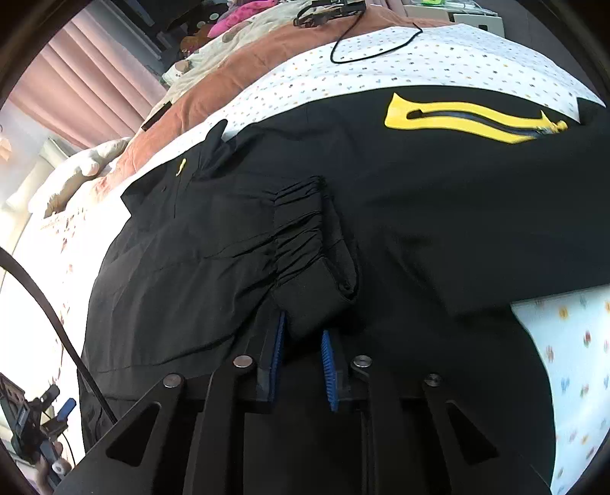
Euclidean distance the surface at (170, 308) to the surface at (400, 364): 144 mm
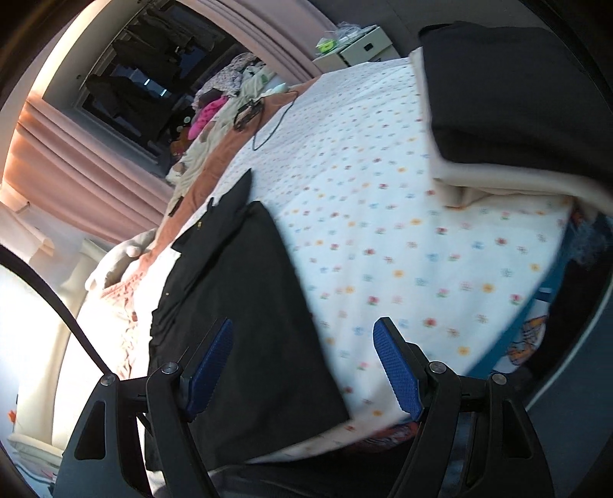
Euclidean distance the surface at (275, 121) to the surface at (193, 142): 1104 mm
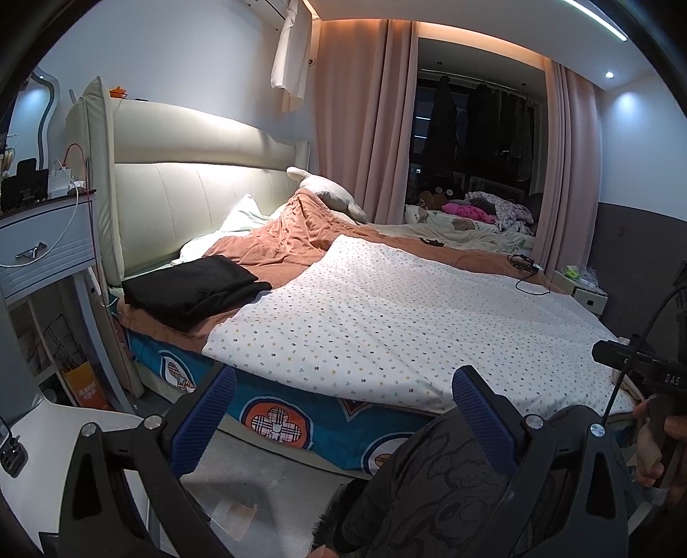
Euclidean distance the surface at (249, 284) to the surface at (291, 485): 564 mm
